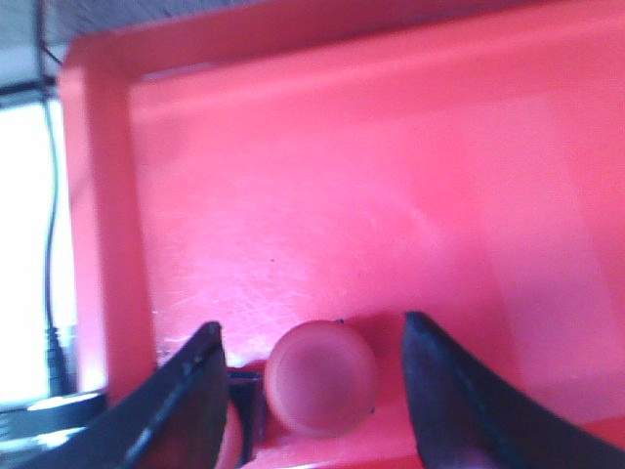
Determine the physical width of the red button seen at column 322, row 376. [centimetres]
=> 4 cm
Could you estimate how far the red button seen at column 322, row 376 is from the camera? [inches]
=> 6 in
